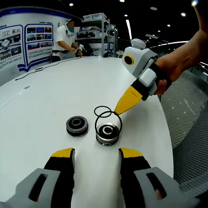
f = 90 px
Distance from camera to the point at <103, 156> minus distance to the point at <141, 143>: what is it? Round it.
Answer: -2 cm
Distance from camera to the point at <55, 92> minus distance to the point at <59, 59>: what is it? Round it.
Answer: -100 cm
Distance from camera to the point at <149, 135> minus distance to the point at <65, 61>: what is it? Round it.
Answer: -87 cm
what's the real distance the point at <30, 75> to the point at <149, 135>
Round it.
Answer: 89 cm
